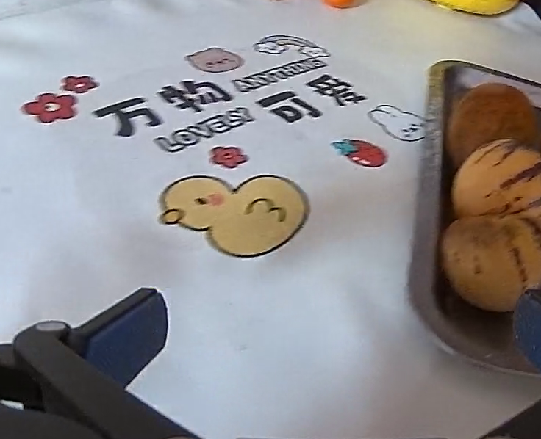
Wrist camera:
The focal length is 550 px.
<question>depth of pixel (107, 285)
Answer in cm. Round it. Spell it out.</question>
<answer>twenty-one centimetres</answer>
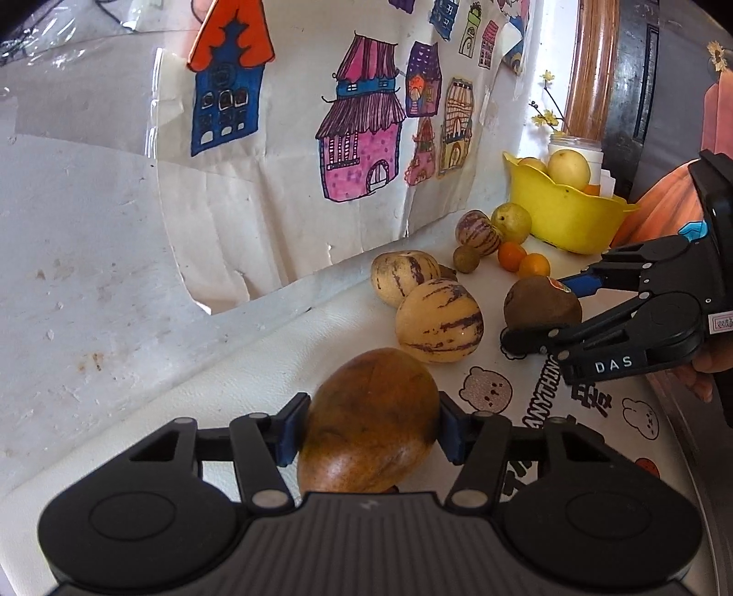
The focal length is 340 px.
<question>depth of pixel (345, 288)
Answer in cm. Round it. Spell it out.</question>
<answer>twenty-six centimetres</answer>
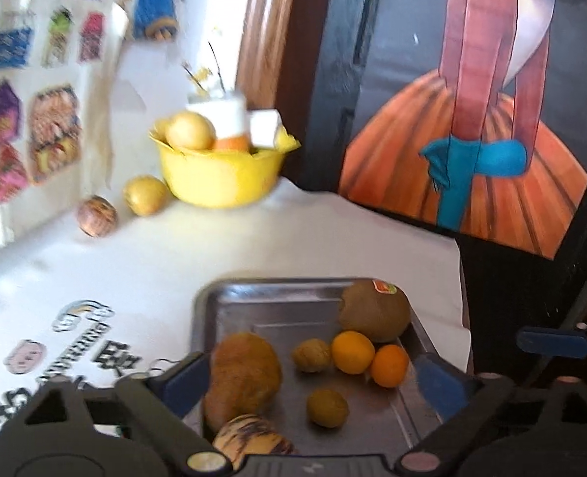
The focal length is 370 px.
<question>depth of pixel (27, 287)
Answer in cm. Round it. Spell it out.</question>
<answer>thirty centimetres</answer>
